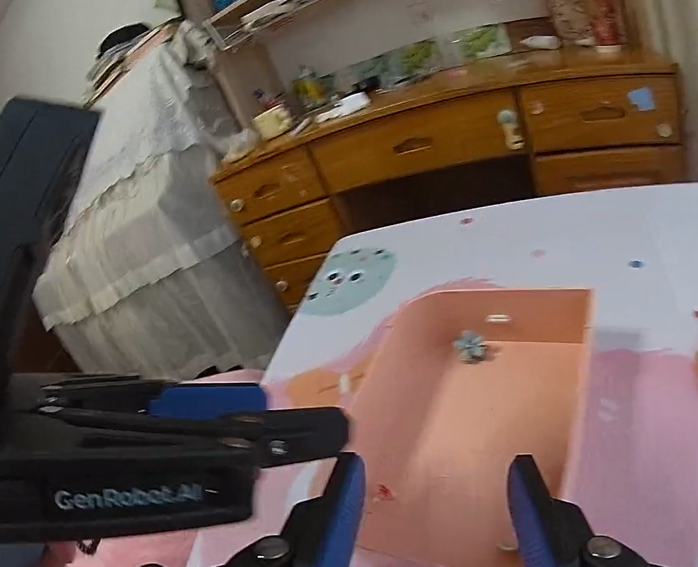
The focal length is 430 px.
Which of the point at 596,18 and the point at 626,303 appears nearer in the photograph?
the point at 626,303

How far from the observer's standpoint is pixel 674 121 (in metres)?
0.65

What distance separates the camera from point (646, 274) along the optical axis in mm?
287

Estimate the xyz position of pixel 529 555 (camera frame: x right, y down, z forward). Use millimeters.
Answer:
(39, 60, 75)

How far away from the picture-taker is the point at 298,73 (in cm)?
144.2

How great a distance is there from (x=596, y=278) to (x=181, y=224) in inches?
46.37

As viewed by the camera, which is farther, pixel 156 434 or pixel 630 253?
pixel 630 253

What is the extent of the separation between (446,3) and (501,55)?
0.850ft

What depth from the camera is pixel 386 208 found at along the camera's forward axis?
106.7 centimetres

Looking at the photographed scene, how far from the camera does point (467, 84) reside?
824 mm

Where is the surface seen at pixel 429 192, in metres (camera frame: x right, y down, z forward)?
(0.184, -0.222, 0.997)

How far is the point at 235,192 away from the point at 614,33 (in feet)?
3.51

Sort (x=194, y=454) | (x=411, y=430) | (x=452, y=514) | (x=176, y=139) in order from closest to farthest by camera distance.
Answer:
1. (x=194, y=454)
2. (x=452, y=514)
3. (x=411, y=430)
4. (x=176, y=139)

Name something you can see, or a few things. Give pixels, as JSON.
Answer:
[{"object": "tray", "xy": [576, 399]}]

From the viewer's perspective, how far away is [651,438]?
0.610ft

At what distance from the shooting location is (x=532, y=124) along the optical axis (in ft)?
2.62

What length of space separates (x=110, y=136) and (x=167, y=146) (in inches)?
11.20

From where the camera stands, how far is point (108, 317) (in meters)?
1.60
